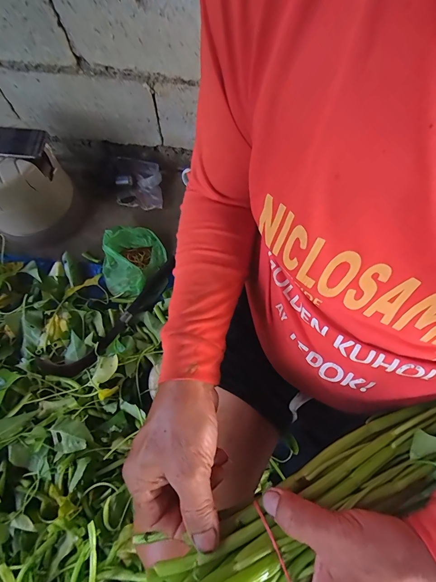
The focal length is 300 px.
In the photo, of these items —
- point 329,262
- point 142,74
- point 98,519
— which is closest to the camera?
point 329,262

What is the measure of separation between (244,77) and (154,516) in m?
0.354

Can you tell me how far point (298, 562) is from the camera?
24.8 centimetres

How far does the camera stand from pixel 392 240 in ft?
0.664

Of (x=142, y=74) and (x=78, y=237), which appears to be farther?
(x=78, y=237)

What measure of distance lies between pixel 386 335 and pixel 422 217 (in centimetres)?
12.6

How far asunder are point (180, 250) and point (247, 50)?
0.648 ft

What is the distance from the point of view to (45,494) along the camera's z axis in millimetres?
587

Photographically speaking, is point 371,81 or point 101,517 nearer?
point 371,81

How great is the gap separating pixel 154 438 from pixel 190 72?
2.611 ft

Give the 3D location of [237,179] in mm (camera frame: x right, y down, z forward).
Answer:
(20, -115, 311)

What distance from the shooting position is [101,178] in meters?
0.924

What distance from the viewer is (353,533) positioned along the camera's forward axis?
0.227 m

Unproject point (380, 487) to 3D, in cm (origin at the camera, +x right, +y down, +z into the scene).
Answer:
(14.9, 17.9, 27.4)

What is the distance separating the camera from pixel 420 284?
8.81 inches

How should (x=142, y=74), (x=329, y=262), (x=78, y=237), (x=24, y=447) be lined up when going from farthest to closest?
(x=78, y=237) → (x=142, y=74) → (x=24, y=447) → (x=329, y=262)

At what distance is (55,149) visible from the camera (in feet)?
3.081

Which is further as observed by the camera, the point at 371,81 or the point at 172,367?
the point at 172,367

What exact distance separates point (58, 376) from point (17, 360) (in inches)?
4.27

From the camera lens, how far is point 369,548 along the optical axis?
0.718 ft

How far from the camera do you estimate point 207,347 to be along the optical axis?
293mm

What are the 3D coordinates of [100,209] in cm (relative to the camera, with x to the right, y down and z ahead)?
(-36.0, -24.8, 91.6)

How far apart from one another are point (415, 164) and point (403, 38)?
0.057 metres
